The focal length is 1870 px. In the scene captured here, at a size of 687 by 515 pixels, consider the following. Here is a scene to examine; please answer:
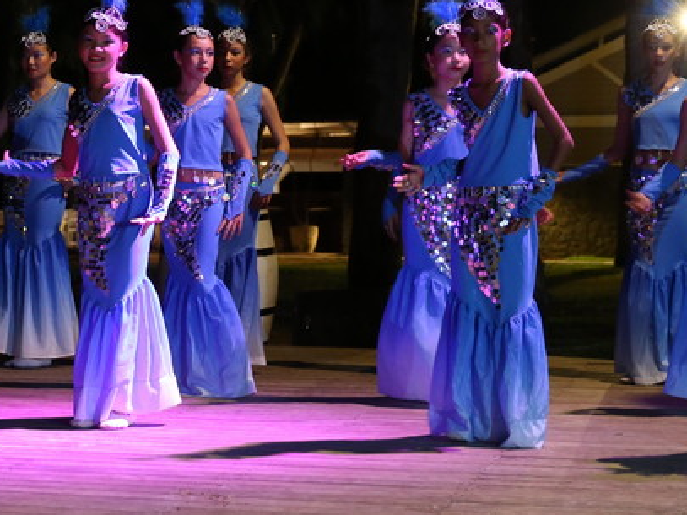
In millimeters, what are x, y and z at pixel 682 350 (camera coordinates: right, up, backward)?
(1660, -454, -9215)

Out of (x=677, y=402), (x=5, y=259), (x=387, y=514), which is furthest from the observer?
(x=5, y=259)

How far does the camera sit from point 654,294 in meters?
10.3

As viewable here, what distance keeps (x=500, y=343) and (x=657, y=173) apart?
106 inches

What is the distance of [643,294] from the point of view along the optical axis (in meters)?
10.3

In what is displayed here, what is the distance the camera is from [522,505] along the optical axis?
630cm

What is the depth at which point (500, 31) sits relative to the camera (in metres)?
7.83

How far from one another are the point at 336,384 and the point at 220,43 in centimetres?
200

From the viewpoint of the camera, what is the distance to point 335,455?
750cm

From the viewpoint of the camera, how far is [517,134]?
780 cm

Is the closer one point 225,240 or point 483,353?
point 483,353

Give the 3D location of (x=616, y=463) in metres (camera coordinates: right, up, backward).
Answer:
(1.06, -0.80, -7.31)

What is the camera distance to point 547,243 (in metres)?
29.6

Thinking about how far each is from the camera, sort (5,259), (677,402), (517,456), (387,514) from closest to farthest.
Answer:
(387,514) < (517,456) < (677,402) < (5,259)

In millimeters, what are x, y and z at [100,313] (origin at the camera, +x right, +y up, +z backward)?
(-1076, -247, -8233)

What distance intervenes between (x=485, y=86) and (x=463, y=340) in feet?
3.51

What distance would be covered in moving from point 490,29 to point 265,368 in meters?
3.83

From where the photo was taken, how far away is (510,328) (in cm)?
775

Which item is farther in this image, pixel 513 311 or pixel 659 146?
pixel 659 146

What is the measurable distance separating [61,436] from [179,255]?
1.83 m

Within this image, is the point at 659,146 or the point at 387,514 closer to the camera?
the point at 387,514

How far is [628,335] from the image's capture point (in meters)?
10.4

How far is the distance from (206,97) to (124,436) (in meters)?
2.30
